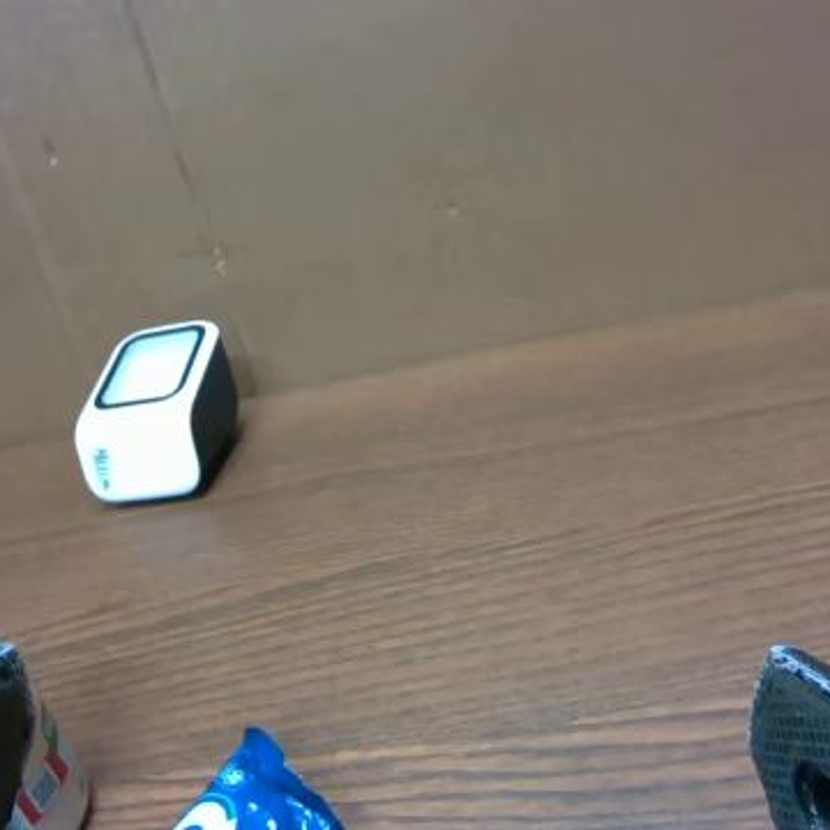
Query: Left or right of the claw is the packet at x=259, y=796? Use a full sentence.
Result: Relative to the end effector, the packet at x=259, y=796 falls on the left.
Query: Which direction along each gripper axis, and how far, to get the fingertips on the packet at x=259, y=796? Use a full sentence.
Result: Go 4.4 cm to the left, 15.3 cm down and 10.4 cm forward.
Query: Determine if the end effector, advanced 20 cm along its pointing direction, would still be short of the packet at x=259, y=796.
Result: No
